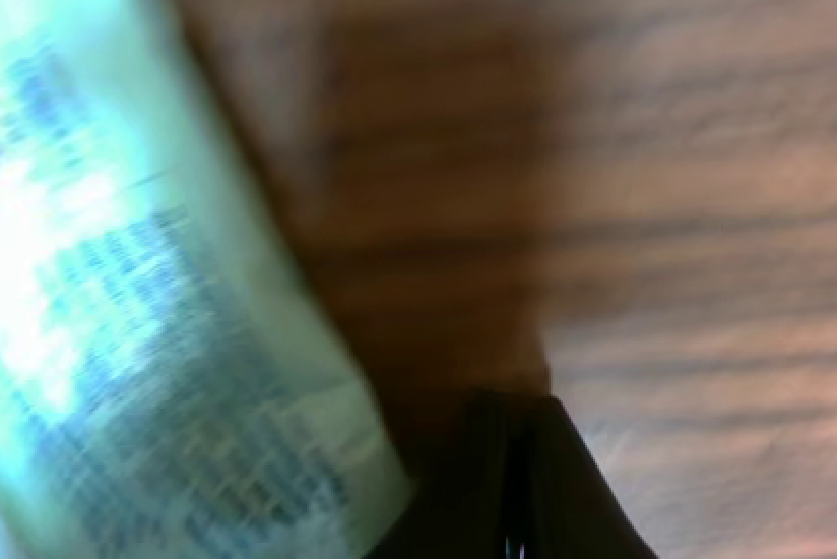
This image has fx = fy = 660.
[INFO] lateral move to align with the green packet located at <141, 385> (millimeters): left 48
